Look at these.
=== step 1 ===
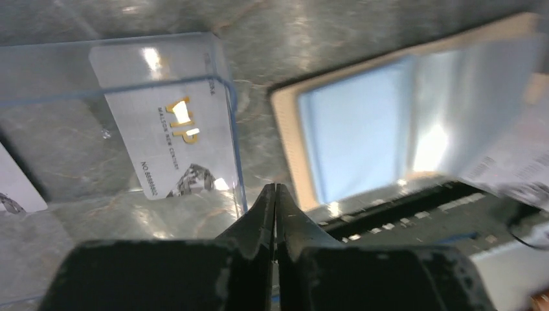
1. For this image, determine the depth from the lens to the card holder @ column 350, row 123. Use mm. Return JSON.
{"result_mm": 168}
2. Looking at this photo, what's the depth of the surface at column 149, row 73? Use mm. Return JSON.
{"result_mm": 138}
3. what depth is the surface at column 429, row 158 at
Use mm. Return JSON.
{"result_mm": 203}
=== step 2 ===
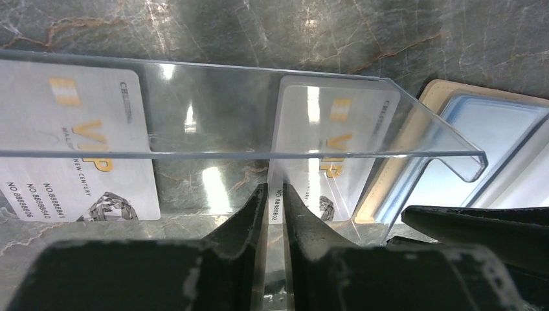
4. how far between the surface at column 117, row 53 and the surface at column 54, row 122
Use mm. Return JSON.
{"result_mm": 41}
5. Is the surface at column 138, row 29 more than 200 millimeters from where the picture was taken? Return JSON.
{"result": false}
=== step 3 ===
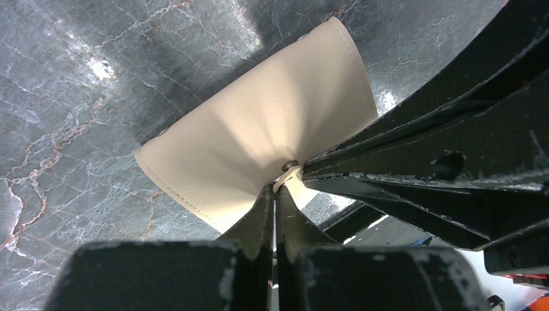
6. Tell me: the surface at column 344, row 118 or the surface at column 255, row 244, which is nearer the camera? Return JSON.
{"result": "surface at column 255, row 244"}
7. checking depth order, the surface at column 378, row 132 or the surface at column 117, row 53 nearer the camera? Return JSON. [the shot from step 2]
{"result": "surface at column 117, row 53"}
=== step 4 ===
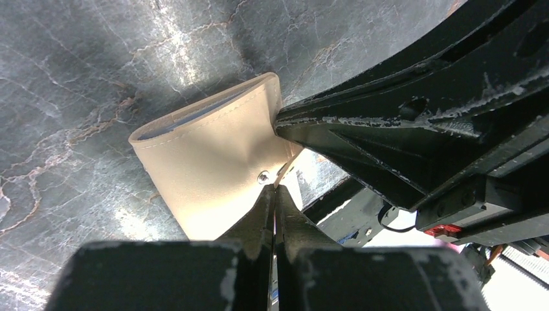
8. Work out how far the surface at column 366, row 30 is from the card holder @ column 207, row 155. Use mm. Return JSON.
{"result_mm": 124}
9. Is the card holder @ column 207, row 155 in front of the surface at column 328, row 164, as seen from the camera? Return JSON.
{"result": true}
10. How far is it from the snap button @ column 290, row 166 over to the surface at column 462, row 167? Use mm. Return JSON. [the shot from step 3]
{"result_mm": 82}
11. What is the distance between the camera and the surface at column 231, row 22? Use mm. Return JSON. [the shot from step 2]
{"result_mm": 109}
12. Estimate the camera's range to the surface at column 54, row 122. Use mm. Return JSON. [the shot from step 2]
{"result_mm": 117}
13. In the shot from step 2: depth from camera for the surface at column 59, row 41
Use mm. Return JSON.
{"result_mm": 104}
